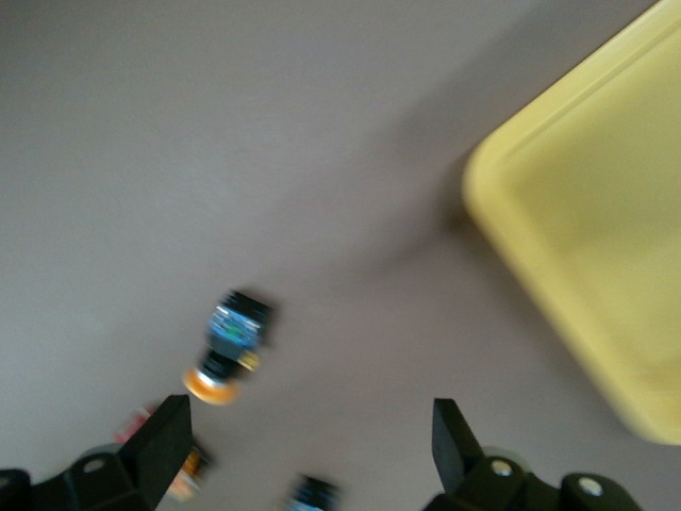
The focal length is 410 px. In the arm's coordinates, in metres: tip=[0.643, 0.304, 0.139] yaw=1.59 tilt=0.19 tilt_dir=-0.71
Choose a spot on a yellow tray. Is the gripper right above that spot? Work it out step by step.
Yellow tray: at (572, 186)
Where the gripper would land: (351, 288)
Error right in the picture ≈ 0.143 m
Error up in the picture ≈ 0.074 m
Picture right, in the arm's axes = (cos(yaw), sin(yaw)) = (cos(1.59), sin(1.59)) = (-0.019, 1.000)
Picture up, in the arm's axes = (-sin(yaw), cos(yaw)) = (-1.000, -0.019)
Move = error right × picture right + error up × picture up = 0.143 × (-0.019, 1.000) + 0.074 × (-1.000, -0.019) = (-0.077, 0.142) m
New position = tip + move = (0.643, 0.304) + (-0.077, 0.142) = (0.566, 0.446) m
Length of the move = √((-0.077)² + 0.142²) = 0.162 m
Lined up (within 0.02 m)? 0.162 ≥ 0.02, so no
